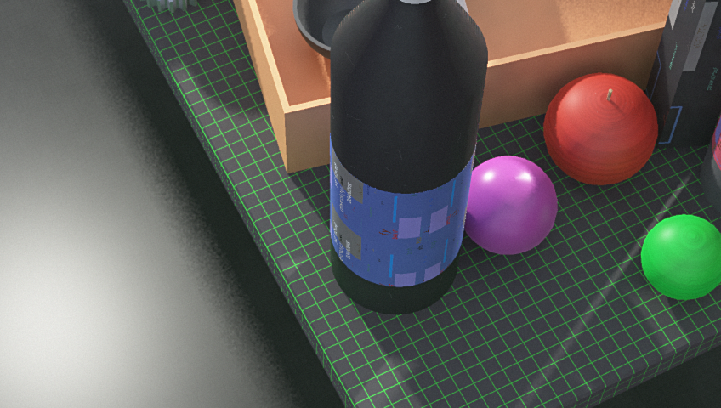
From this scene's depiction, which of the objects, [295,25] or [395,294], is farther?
[295,25]

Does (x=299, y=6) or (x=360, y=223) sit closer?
(x=360, y=223)

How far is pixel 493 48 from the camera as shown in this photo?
1143mm

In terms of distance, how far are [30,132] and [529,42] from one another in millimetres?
1096

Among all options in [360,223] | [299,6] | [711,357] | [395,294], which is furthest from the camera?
[711,357]

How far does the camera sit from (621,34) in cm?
106.1

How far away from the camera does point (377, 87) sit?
82.5cm

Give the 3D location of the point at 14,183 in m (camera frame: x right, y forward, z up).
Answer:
(-0.459, 2.037, 0.028)

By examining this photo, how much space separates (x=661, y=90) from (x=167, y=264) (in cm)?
102.4

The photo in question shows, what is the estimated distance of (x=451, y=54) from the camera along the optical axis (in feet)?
2.69

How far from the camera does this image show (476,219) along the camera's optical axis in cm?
101.4

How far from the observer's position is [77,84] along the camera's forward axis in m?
2.12

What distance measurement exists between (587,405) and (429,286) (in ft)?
0.44

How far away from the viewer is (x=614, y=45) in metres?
1.07

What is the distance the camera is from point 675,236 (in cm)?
100.1

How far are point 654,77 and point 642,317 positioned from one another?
0.18 m

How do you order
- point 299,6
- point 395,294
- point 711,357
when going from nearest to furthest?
point 395,294, point 299,6, point 711,357

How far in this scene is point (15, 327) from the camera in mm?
1927

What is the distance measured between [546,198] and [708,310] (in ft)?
0.45

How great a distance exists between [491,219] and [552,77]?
132mm

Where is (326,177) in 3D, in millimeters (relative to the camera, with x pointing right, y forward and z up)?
(-24, 1085, 19)

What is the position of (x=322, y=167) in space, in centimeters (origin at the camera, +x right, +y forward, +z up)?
(-2.7, 108.9, 2.6)

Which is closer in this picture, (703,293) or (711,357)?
(703,293)
